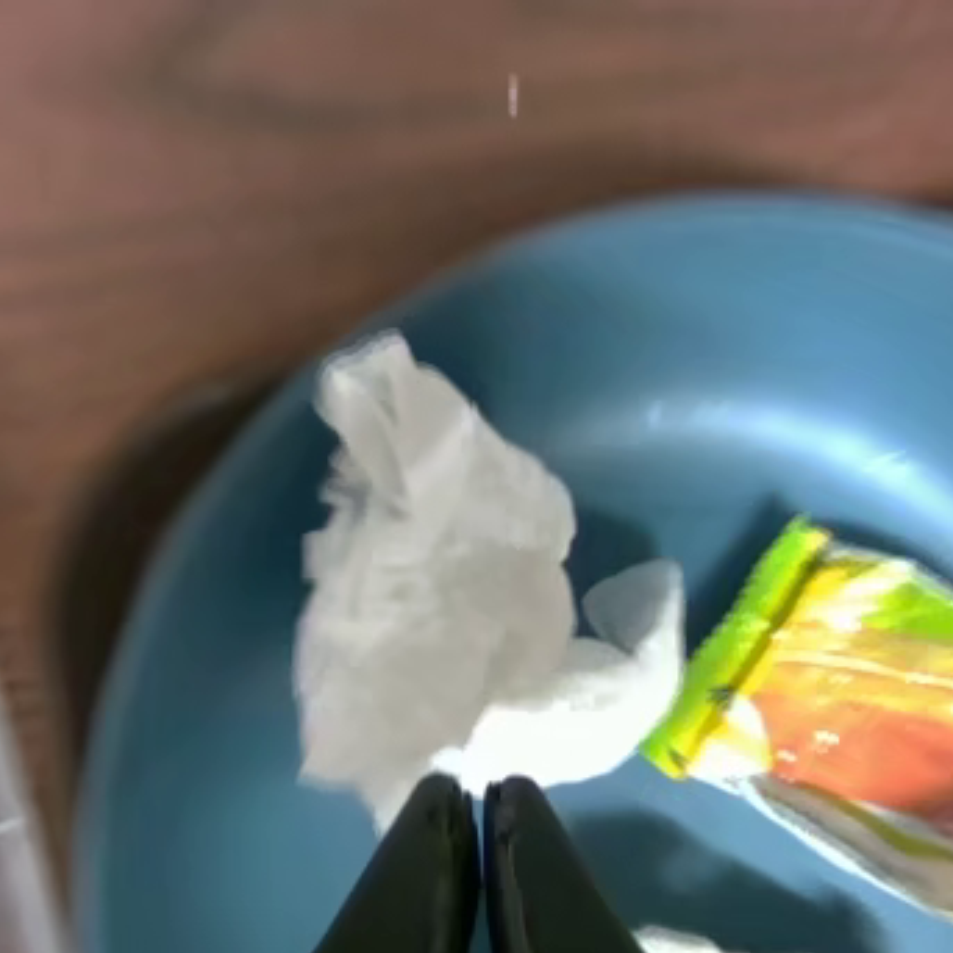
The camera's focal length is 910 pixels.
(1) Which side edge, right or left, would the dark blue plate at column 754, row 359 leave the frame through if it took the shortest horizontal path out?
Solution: Right.
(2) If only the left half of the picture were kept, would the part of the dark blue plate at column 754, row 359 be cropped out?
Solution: Yes.
